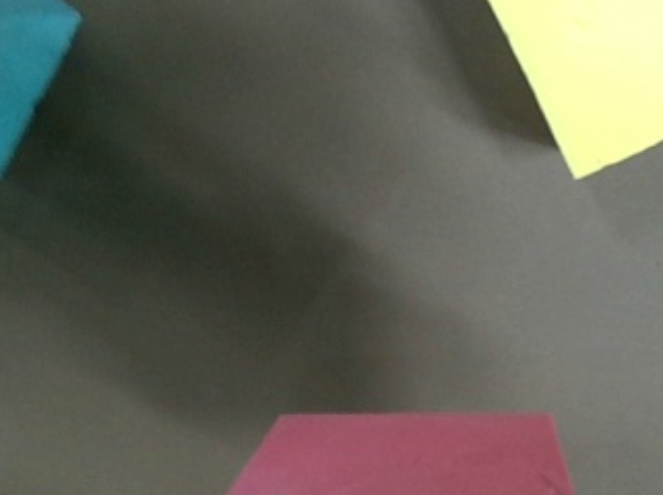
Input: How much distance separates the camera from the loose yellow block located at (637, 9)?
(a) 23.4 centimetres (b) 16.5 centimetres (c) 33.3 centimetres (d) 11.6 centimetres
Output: (b) 16.5 centimetres
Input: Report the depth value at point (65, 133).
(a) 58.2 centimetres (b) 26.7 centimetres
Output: (b) 26.7 centimetres
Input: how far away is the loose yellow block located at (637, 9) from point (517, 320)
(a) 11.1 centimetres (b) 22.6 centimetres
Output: (a) 11.1 centimetres
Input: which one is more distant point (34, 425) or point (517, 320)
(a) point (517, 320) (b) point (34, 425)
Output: (b) point (34, 425)
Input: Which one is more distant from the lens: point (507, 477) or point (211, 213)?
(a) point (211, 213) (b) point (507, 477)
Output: (a) point (211, 213)
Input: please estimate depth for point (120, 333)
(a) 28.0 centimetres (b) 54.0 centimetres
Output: (a) 28.0 centimetres
